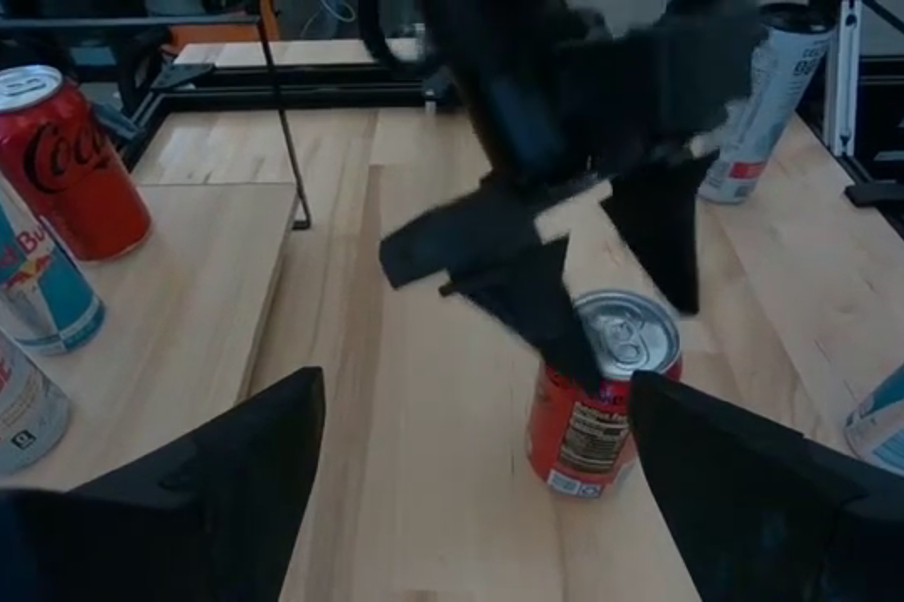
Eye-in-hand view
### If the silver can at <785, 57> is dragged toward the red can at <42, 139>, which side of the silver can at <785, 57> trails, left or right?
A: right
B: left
A

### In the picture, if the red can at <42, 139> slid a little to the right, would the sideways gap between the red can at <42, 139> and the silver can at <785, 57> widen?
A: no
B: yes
A

